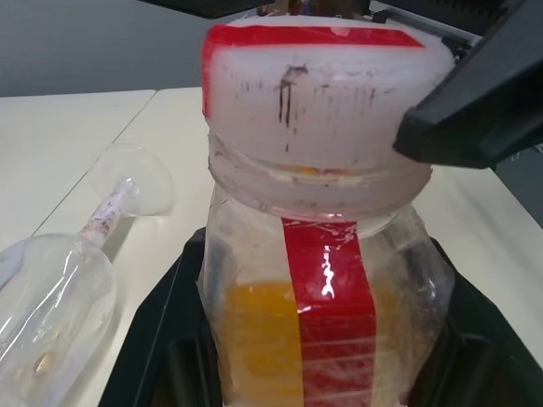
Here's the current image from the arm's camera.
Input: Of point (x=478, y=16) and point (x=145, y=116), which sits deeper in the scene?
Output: Point (x=145, y=116)
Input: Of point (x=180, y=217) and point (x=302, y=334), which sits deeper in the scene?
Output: Point (x=180, y=217)
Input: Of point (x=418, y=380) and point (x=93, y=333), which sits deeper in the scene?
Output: Point (x=93, y=333)
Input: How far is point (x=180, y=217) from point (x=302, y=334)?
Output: Around 11 inches
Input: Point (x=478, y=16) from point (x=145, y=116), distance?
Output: Around 19 inches
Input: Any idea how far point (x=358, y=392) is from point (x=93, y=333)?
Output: Around 8 inches
